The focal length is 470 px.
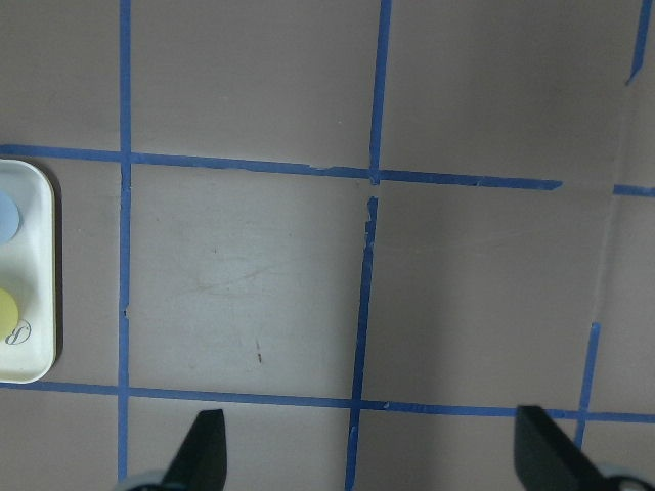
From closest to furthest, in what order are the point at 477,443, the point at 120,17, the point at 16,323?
1. the point at 120,17
2. the point at 16,323
3. the point at 477,443

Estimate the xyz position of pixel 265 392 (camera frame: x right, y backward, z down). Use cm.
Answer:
(-6.7, -49.5, 15.1)

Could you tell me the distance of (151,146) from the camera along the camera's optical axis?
17.93 inches

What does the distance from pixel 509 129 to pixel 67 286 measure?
1.517 ft

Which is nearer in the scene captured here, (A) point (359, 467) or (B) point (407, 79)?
(B) point (407, 79)

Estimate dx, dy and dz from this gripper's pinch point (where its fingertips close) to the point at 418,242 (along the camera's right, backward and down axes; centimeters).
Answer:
(7.5, -31.3, -6.2)

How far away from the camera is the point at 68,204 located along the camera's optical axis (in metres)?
0.462

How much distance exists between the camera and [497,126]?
0.457 meters

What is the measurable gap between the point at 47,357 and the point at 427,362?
1.271 feet

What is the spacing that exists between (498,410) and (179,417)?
0.336 meters

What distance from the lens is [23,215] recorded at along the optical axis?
460mm

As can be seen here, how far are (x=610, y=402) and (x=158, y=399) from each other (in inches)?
18.76

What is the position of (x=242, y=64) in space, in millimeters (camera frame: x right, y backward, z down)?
(-83, -445, -171)

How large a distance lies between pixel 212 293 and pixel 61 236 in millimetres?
156

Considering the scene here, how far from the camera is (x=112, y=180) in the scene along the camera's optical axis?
1.508 feet

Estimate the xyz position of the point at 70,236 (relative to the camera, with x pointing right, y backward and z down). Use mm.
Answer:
(-256, -467, -10)

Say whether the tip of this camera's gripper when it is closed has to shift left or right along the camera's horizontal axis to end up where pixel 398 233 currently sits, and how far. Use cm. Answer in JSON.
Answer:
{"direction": "right", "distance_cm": 5.5}

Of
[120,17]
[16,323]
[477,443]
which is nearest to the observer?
[120,17]

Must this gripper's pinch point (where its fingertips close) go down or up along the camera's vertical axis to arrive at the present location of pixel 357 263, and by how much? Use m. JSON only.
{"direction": "up", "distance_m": 0.041}

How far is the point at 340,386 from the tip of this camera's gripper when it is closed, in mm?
346

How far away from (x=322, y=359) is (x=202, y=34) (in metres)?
0.337

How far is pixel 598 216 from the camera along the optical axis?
1.548 feet

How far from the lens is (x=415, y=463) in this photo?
1.670 feet

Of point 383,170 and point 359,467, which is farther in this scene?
point 359,467

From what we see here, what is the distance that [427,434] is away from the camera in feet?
1.654

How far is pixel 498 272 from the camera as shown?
1.571ft
